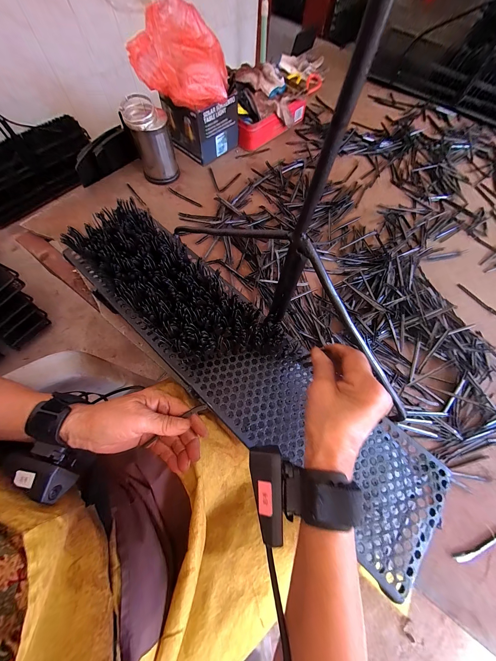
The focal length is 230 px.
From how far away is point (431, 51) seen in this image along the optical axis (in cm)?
63.2

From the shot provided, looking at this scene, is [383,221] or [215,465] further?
[383,221]

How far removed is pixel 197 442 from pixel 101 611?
15.6 centimetres

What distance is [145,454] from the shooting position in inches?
13.32

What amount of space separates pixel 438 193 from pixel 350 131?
286mm

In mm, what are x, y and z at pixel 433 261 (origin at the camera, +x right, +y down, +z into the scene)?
(408, -152, 494)

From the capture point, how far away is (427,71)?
662 mm

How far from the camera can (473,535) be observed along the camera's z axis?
1.021 ft

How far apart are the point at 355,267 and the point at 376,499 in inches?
15.59

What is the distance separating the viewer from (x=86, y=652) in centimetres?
18.5

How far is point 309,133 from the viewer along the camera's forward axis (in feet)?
2.043

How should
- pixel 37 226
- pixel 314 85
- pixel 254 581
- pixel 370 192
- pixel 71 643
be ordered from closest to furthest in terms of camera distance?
pixel 71 643, pixel 254 581, pixel 37 226, pixel 370 192, pixel 314 85

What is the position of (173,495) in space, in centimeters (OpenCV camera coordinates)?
(-11.0, 24.1, 33.0)

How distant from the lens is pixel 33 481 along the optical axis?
211 mm

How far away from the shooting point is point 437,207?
1.786 feet

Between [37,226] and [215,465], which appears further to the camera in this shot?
[37,226]

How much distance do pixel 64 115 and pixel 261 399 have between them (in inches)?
65.27

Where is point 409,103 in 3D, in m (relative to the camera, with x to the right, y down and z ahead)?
(0.495, -0.698, 0.693)

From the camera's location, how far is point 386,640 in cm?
65.0

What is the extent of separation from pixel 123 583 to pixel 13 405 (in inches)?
8.64

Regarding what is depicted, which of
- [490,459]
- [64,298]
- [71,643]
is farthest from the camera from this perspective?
[64,298]

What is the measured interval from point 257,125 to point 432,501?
2.594 feet
